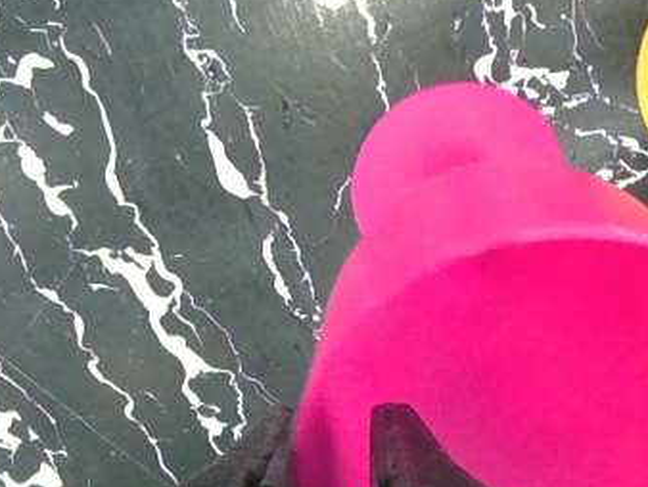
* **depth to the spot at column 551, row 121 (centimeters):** 26
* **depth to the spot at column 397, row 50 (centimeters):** 26
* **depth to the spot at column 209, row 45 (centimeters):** 27
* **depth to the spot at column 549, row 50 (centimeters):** 25
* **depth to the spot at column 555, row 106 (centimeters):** 26
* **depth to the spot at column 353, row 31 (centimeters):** 26
